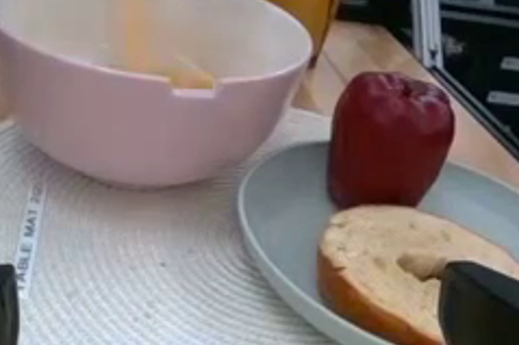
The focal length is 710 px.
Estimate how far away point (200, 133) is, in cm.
34.7
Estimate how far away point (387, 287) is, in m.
0.321
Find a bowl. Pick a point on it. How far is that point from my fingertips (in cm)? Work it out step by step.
Where the fingertips would meet: pixel (232, 297), depth ~ 11.0 cm
Bowl: pixel (144, 133), depth ~ 34.1 cm
Forward = object depth - fingertip depth = 34.1 - 11.0 = 23.1 cm
Right of the fingertips ~ -2.1 cm
Down from the fingertips ~ -3.9 cm
Total distance = sqrt(forward**2 + right**2 + down**2) = sqrt(23.1**2 + (-2.1)**2 + (-3.9)**2) = 23.5 cm
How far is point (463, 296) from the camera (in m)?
0.100
